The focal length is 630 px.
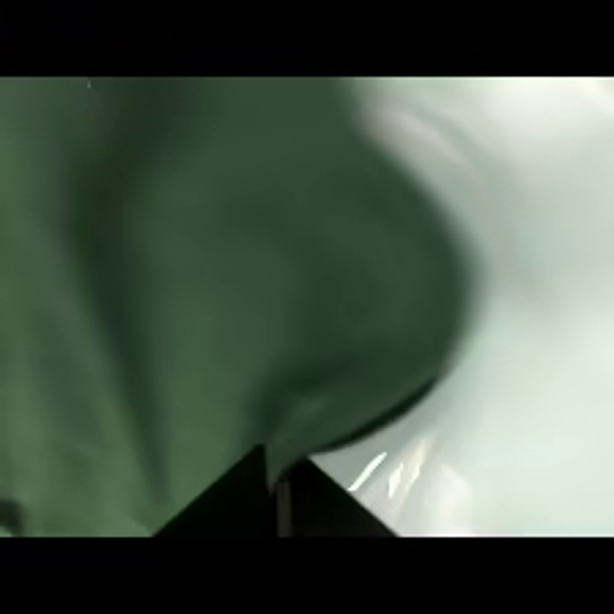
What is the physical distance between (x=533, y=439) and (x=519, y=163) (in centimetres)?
8.3

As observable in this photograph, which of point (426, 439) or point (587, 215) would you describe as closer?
point (587, 215)

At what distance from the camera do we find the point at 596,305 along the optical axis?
0.512 feet

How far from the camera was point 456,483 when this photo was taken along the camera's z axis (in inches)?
8.32

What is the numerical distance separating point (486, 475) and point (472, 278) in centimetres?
6.8

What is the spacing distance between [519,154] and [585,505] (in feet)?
0.353

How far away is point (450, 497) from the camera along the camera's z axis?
21.6 cm

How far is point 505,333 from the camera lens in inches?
6.93

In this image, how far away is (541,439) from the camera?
18.6 cm

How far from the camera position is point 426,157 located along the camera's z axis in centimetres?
16.5

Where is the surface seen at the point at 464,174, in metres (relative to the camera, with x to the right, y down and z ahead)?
(0.051, -0.043, 0.161)

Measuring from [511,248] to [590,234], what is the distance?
1.9 centimetres

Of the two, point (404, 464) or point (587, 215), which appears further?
point (404, 464)

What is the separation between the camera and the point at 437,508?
0.221m

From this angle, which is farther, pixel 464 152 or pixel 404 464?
pixel 404 464

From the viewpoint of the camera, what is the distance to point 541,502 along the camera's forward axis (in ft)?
0.646

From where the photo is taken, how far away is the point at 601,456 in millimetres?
177

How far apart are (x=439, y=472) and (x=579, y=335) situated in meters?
0.072

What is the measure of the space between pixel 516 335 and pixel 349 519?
0.243 ft

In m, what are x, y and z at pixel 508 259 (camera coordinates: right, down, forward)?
(0.063, -0.021, 0.164)

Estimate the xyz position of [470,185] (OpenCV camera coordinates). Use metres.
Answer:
(0.052, -0.040, 0.161)
